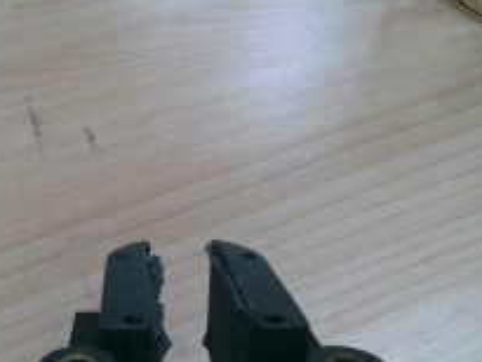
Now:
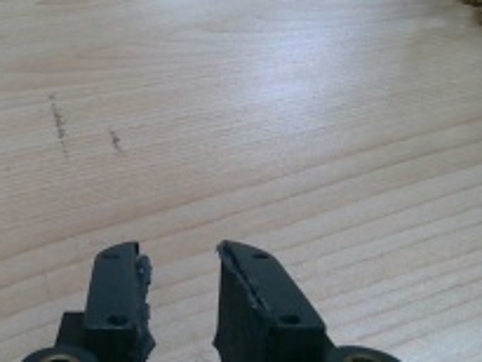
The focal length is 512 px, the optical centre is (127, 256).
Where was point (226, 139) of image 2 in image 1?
[199, 129]
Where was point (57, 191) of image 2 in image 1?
[35, 190]
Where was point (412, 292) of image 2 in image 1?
[384, 267]
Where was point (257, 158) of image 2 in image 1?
[230, 146]
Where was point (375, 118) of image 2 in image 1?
[345, 99]
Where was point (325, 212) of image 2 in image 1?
[298, 194]
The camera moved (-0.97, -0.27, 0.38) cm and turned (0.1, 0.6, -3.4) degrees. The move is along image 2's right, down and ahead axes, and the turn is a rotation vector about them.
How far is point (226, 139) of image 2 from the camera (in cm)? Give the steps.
In image 1: (199, 129)
Lens distortion: small
With the camera's turn undone = (199, 129) rotated by (-0.1, -0.6, 3.4) degrees = (201, 134)
Parallax in x = 201 - 226 = -25 px
Pixels from centre = 201 - 127 = 74 px
Depth = (focal length * move right - pixels from centre * move ahead) / parallax = (512 * (-0.97) - 74 * 0.38) / (-25) = (-496.64 - 28.12) / (-25) = -524.76 / (-25) = 21.0 cm
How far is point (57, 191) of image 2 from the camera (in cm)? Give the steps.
In image 1: (35, 190)
Lens distortion: small
With the camera's turn undone = (35, 190) rotated by (-0.1, -0.6, 3.4) degrees = (34, 185)
Parallax in x = 34 - 57 = -23 px
Pixels from centre = 34 - 127 = -93 px
Depth = (focal length * move right - pixels from centre * move ahead) / parallax = (512 * (-0.97) - (-93) * 0.38) / (-23) = (-496.64 - (-35.34)) / (-23) = -461.3 / (-23) = 20.1 cm
